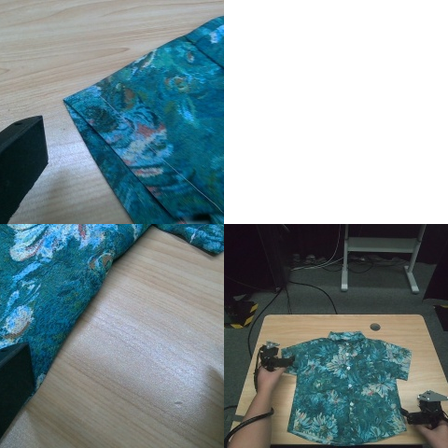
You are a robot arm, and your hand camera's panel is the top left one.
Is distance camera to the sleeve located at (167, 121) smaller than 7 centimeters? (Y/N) N
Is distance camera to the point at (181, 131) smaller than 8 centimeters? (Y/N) N
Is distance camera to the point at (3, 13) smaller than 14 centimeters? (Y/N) N
